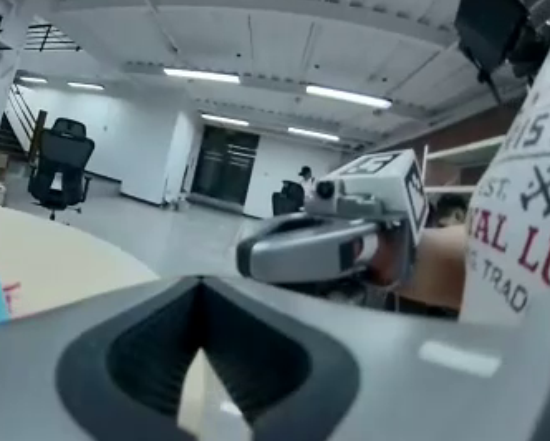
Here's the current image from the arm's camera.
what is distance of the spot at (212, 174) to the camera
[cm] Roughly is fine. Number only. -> 532
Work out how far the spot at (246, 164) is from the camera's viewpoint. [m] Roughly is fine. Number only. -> 5.36
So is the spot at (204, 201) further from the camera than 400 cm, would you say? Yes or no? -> Yes
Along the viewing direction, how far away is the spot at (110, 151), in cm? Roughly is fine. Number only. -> 445
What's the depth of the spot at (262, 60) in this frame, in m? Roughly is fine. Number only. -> 3.25
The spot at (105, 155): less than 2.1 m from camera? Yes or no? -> No
